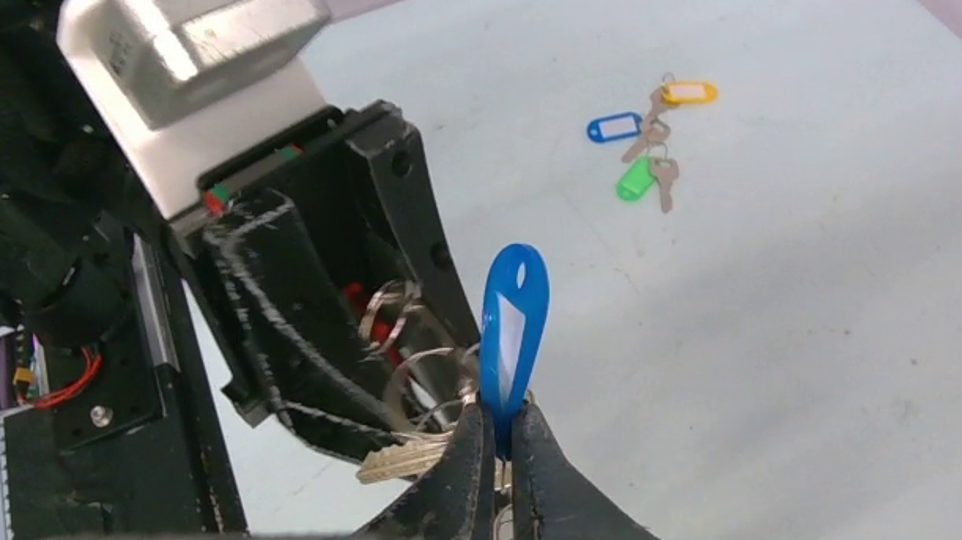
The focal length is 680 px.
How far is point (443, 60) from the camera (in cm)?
62.1
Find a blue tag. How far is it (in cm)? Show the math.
Position in the image: (515, 309)
Opposite edges: (480, 346), (536, 354)
Size in the image = √((536 − 480)² + (354 − 346)²) = 57 px
Actual size ≈ 1.1 cm
Depth = focal length × actual size / size in the image = 680 × 1.1 / 57 = 13.1 cm
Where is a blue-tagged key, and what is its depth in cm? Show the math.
Position in the image: (613, 128)
Opposite edges: (587, 132), (640, 123)
Size in the image = √((640 − 587)² + (132 − 123)²) = 54 px
Actual size ≈ 4.6 cm
Depth = focal length × actual size / size in the image = 680 × 4.6 / 54 = 57.9 cm
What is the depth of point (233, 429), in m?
0.468
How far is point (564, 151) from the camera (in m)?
0.566
